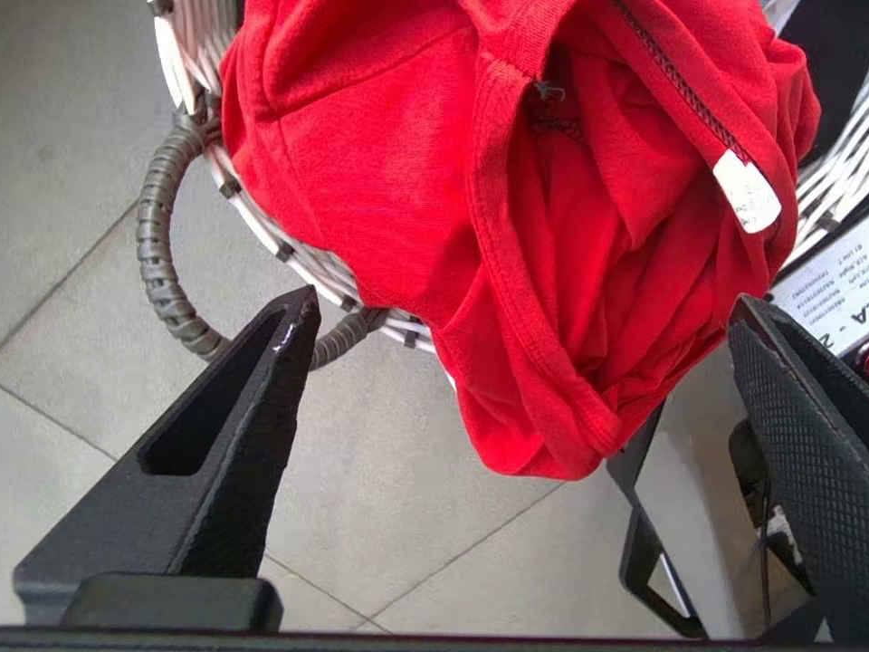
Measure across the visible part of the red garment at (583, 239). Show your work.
Real span ≈ 18.8 cm
Edge pixels: (300, 239), (792, 239)
Span in the image = 792 - 300 = 492 px
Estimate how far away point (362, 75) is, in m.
0.190
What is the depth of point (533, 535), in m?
0.848
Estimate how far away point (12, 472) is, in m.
0.683
